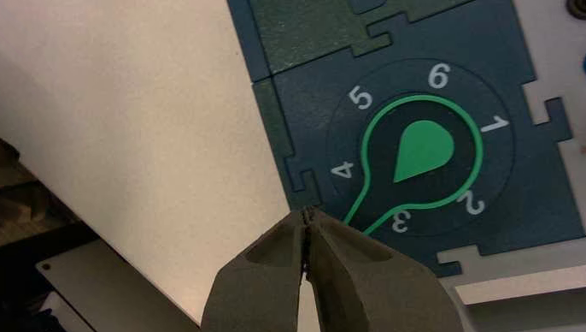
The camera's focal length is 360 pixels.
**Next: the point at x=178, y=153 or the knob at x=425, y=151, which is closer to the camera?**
The knob at x=425, y=151.

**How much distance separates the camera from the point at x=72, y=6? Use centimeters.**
About 28.9 centimeters.

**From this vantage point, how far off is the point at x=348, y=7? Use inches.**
About 6.1 inches.

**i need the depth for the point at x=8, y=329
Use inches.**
About 12.3 inches.

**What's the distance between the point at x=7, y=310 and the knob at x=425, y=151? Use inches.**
About 15.5 inches.

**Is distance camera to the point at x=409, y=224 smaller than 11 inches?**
Yes.

